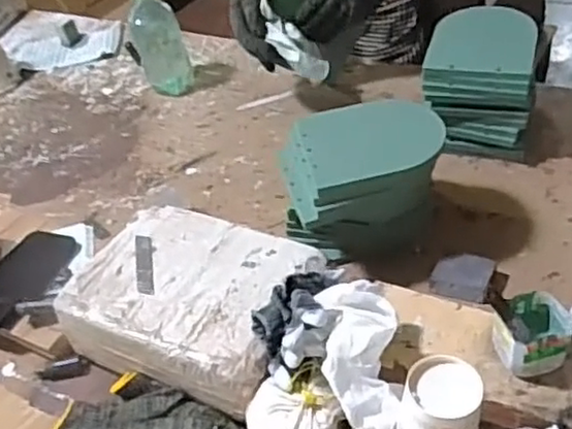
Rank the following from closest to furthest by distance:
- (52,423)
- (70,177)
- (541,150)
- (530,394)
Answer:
(530,394) → (52,423) → (541,150) → (70,177)

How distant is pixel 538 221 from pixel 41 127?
879mm

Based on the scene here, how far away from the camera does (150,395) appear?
2.531ft

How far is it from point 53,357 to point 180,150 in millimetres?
451

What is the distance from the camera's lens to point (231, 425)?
0.732 m

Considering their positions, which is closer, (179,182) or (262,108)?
(179,182)

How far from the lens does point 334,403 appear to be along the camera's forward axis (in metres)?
0.633

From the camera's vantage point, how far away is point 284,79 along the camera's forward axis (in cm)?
126.8

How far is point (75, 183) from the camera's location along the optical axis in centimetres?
116.4

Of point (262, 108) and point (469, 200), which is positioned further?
point (262, 108)

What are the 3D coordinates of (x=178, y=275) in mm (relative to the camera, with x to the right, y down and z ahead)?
(-123, 71, 804)

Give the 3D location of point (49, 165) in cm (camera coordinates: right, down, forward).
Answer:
(-39.7, -8.1, 120.9)

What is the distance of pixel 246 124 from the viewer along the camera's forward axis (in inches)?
47.73

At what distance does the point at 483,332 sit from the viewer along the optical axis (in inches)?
27.70

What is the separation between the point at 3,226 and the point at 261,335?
51.4 centimetres

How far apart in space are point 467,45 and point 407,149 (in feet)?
0.827

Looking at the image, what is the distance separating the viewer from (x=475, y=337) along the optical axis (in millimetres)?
703

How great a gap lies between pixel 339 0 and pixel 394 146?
15.75 inches

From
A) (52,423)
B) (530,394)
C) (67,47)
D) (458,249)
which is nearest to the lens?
(530,394)

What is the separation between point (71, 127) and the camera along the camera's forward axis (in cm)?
128.0

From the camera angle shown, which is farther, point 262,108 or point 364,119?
point 262,108

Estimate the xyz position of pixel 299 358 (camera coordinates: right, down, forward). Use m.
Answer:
(0.013, 0.133, 0.637)

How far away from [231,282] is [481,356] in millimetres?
285
